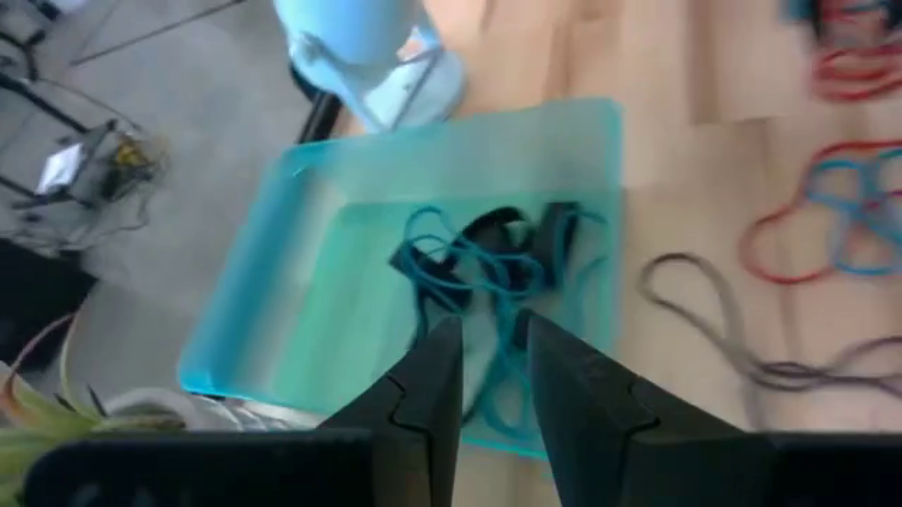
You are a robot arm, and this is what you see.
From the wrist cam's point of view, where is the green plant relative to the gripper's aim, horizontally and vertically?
The gripper is lined up with the green plant once it moves 15.2cm left and 5.4cm down.
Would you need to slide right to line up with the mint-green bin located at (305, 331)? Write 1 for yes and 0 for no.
0
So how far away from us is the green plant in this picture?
Measured from the camera, the green plant is 16.1cm away.
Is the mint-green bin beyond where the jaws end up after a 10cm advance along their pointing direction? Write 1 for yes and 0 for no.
1
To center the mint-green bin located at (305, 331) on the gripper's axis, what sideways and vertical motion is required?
The in-plane displacement from the gripper axis to the mint-green bin located at (305, 331) amounts to 12.4cm left and 11.4cm down.
